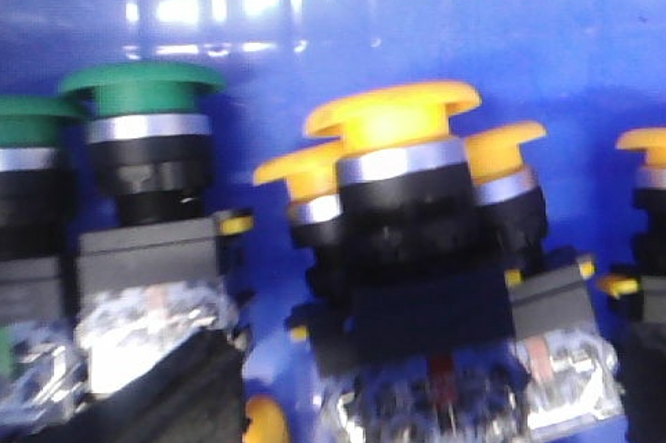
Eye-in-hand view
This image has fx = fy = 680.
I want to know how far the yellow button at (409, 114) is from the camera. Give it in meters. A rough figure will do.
0.14
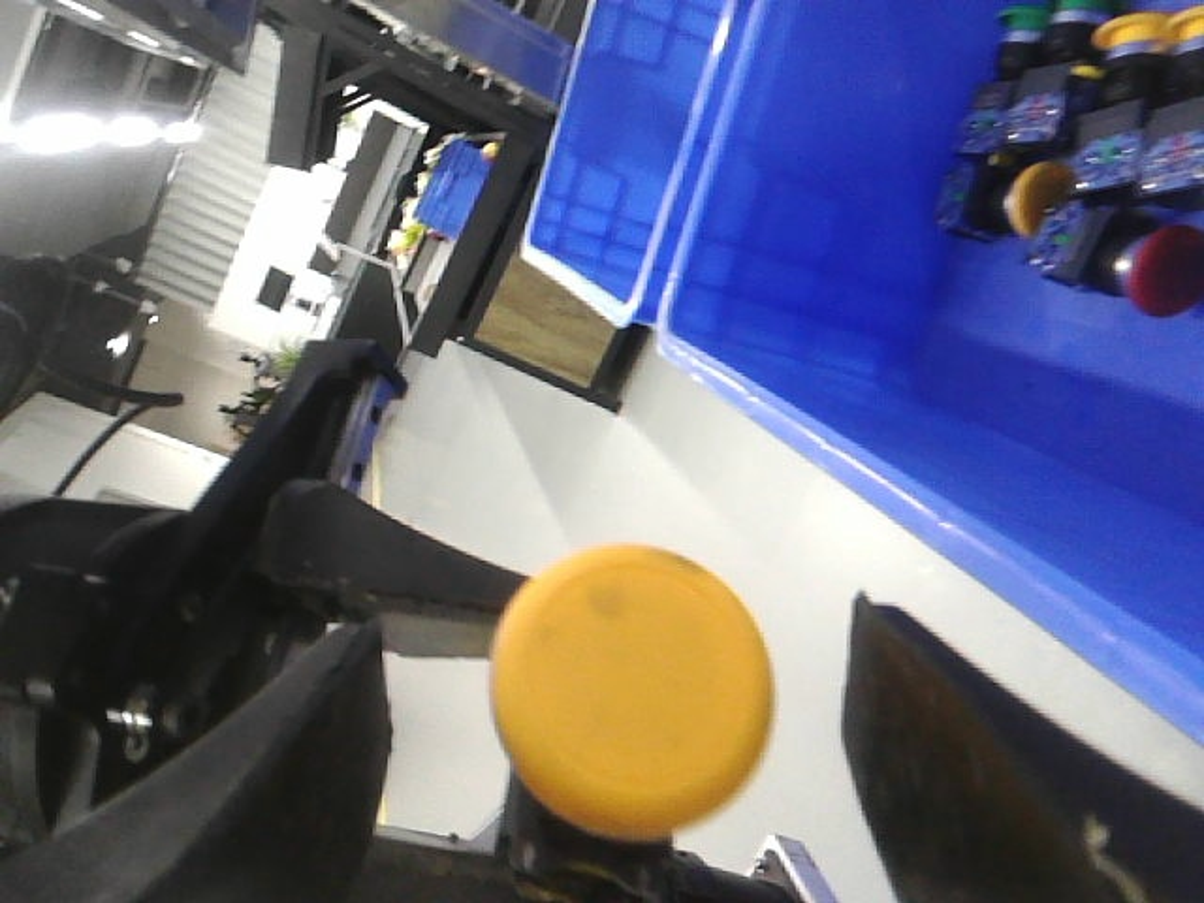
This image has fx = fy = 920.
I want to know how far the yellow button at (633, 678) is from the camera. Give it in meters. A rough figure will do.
0.12
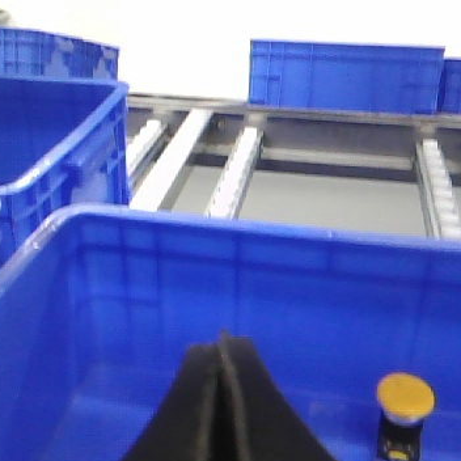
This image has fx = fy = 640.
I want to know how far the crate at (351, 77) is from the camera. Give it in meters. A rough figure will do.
1.44
